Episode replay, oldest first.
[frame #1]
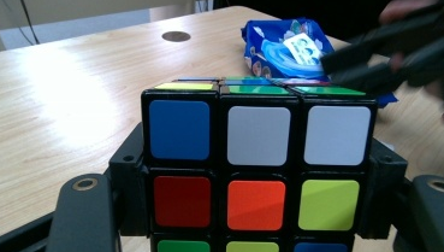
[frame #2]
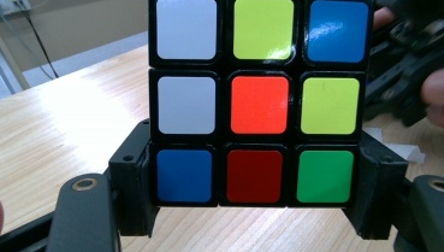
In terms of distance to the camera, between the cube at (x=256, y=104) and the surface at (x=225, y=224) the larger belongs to the surface at (x=225, y=224).
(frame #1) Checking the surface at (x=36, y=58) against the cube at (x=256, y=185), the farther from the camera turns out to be the surface at (x=36, y=58).
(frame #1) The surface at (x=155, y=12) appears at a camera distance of 170.2 cm.
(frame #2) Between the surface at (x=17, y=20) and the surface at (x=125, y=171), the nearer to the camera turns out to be the surface at (x=125, y=171).
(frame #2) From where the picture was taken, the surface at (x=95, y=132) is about 29.0 cm away.
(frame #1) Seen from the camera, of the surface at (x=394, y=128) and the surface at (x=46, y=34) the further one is the surface at (x=46, y=34).
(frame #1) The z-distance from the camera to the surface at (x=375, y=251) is 17.8 cm.
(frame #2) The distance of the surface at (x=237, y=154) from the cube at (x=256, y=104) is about 1.6 cm.
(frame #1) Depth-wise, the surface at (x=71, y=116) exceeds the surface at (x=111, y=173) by 19.2 cm.
